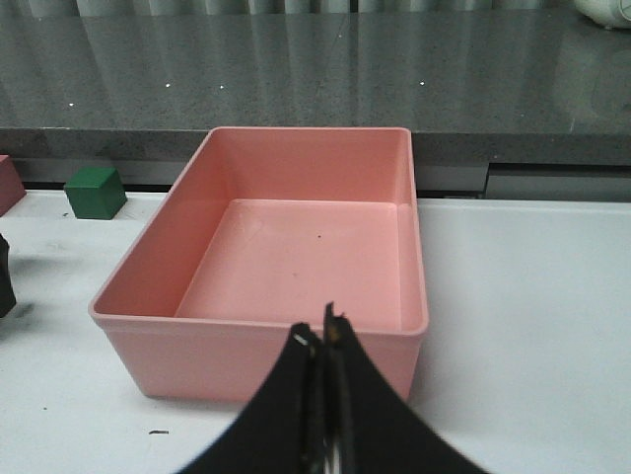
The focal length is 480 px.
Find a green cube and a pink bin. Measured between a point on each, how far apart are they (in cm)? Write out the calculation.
Green cube: pixel (95, 192), depth ≈ 60.8 cm
Pink bin: pixel (281, 222), depth ≈ 60.2 cm
Gap in the image plane ≈ 23.5 cm
Depth gap = 60.8 - 60.2 = 0.6 cm
Straight-line distance = sqrt(gap in the image plane^2 + depth gap^2) = sqrt(23.5^2 + 0.6^2) = 23.5 cm
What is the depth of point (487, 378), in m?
0.415
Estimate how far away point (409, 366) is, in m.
0.348
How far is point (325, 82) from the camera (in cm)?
73.9
